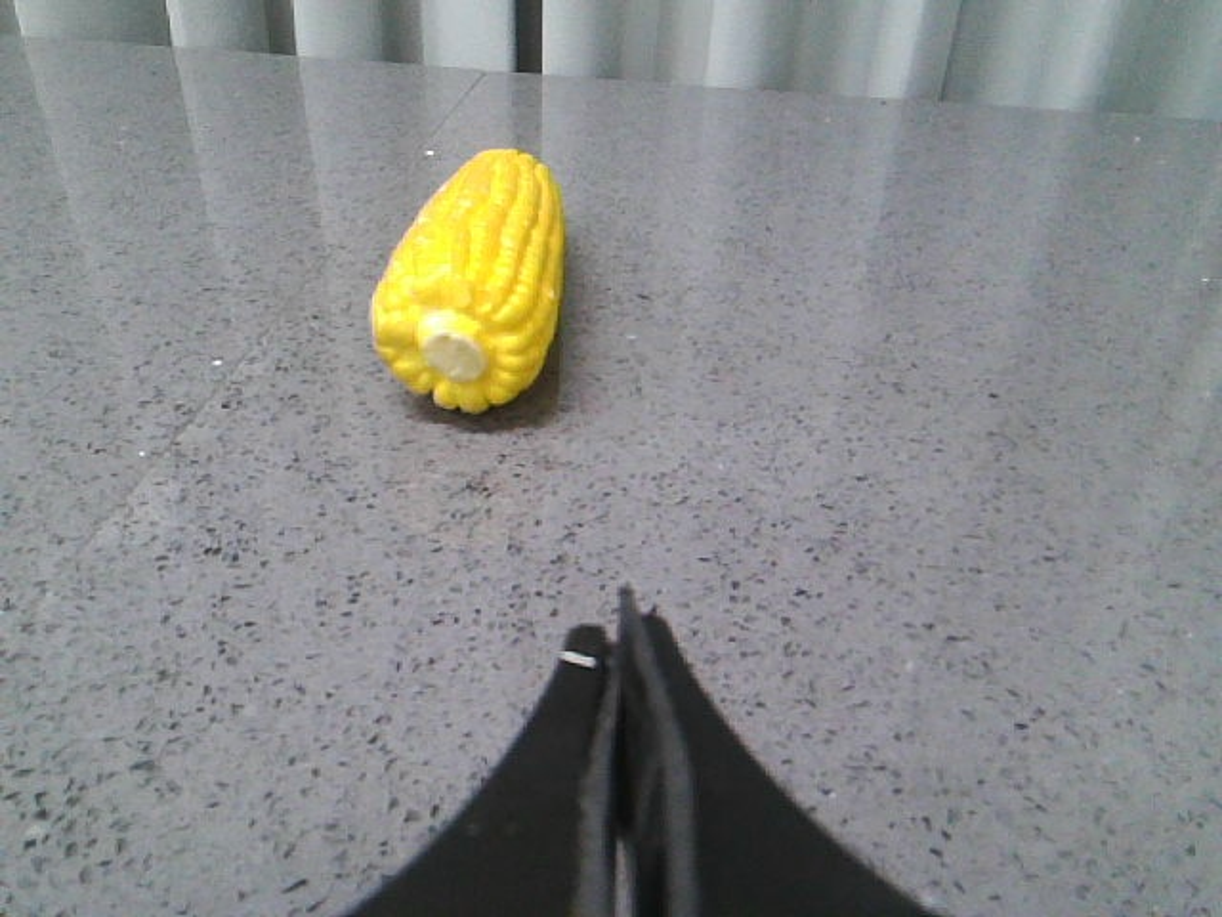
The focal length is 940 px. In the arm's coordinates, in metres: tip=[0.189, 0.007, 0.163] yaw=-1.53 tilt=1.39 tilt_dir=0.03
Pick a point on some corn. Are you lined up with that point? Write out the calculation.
Corn: pixel (464, 310)
Going straight down, the gripper lands: below the image
Offset right in the image ≈ -0.039 m
Offset up in the image ≈ 0.147 m
Image right, in the arm's axes = (cos(yaw), sin(yaw)) = (cos(-1.53), sin(-1.53)) = (0.041, -0.999)
Image up, in the arm's axes = (-sin(yaw), cos(yaw)) = (0.999, 0.041)
Move = offset right × image right + offset up × image up = -0.039 × (0.041, -0.999) + 0.147 × (0.999, 0.041) = (0.145, 0.045) m
Target = tip + move = (0.189, 0.007) + (0.145, 0.045) = (0.334, 0.052) m
Length of the move = √(0.145² + 0.045²) = 0.152 m
Lined up (within 0.02 m)? 0.152 ≥ 0.02, so no
